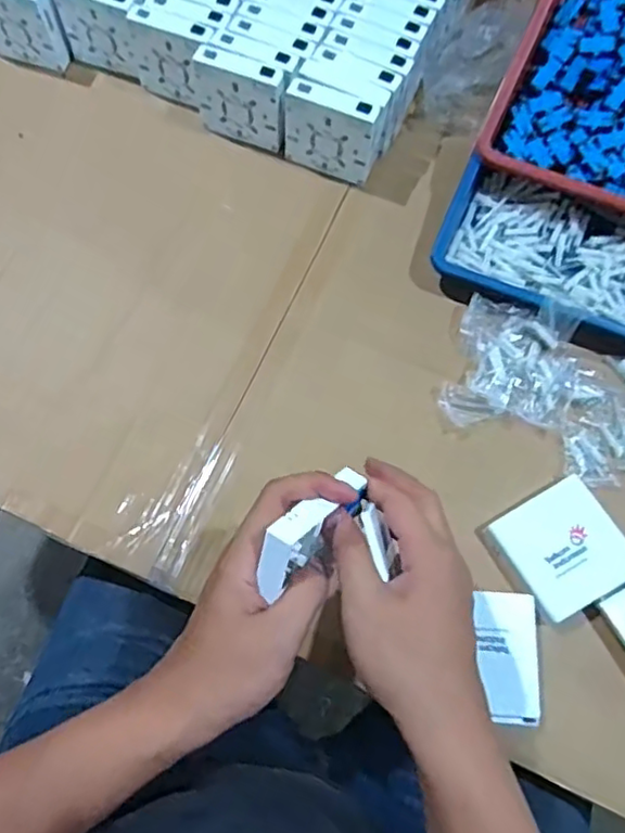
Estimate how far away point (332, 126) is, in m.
0.601
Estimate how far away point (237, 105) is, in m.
0.619
